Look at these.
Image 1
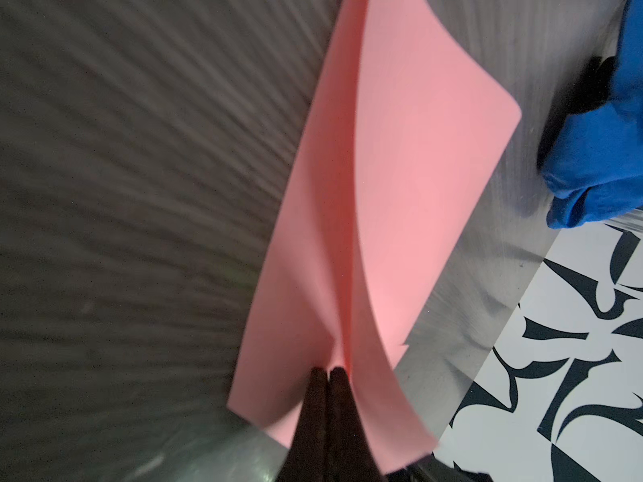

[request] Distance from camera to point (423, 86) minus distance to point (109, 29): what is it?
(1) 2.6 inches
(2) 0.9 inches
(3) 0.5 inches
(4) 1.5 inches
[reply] (4) 1.5 inches
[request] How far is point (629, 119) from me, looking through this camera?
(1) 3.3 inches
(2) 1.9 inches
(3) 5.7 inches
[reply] (3) 5.7 inches
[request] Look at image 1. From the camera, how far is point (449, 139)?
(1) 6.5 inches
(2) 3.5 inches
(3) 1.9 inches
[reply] (2) 3.5 inches
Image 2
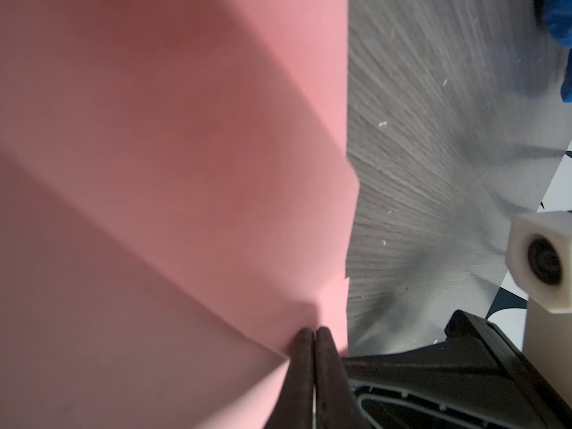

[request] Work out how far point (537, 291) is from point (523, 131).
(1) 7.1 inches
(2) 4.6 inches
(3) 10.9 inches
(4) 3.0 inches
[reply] (1) 7.1 inches
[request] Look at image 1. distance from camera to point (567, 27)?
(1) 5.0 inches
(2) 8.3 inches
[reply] (1) 5.0 inches
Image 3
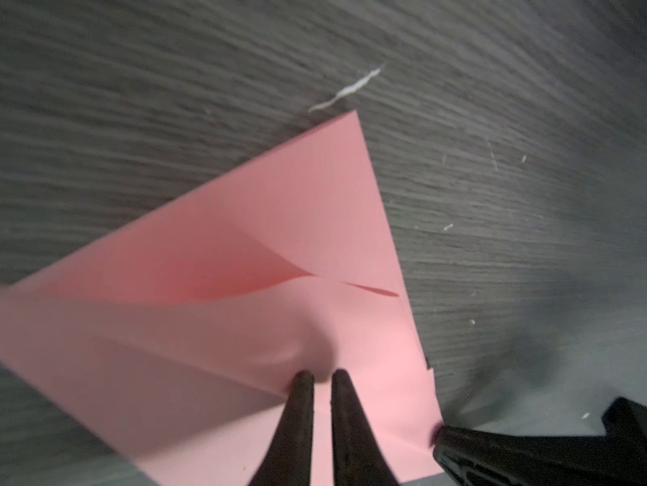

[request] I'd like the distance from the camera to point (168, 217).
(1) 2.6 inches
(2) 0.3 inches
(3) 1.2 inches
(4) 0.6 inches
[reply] (1) 2.6 inches
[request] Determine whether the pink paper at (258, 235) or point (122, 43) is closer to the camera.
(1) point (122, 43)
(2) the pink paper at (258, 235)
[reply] (1) point (122, 43)
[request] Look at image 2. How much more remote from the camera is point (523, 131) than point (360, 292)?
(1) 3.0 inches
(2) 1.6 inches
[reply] (1) 3.0 inches
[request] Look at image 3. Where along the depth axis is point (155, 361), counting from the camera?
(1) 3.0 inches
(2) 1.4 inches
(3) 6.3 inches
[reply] (1) 3.0 inches
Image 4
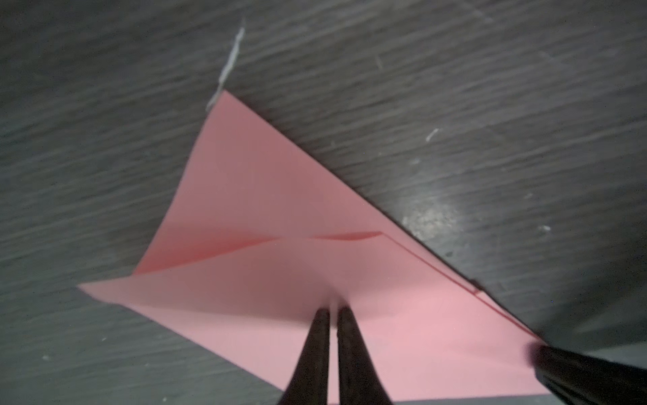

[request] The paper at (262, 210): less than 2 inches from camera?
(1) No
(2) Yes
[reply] (1) No
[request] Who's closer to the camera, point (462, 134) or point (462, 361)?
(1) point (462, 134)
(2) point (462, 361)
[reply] (1) point (462, 134)
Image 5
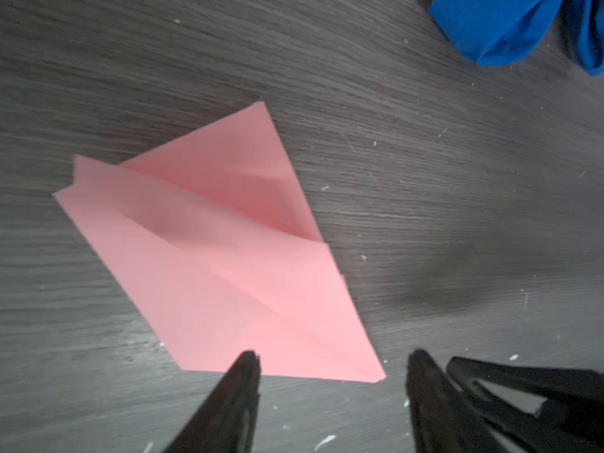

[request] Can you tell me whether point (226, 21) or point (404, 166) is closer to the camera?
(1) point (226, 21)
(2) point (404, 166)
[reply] (1) point (226, 21)
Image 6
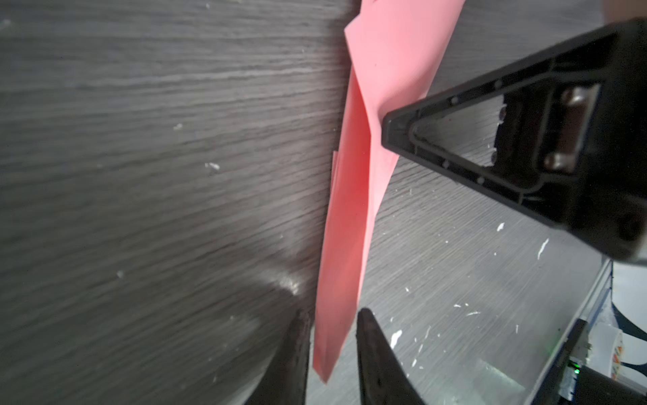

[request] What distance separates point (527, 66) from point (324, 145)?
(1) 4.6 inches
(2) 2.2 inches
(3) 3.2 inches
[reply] (3) 3.2 inches
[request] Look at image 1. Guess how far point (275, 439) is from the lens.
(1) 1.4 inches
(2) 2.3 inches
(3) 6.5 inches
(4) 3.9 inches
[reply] (4) 3.9 inches
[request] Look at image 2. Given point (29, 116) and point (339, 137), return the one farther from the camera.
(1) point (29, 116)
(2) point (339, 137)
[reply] (2) point (339, 137)
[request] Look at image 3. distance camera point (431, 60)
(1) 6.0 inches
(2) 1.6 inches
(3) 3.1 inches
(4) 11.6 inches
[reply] (3) 3.1 inches
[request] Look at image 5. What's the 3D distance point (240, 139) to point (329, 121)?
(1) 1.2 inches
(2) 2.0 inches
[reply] (2) 2.0 inches
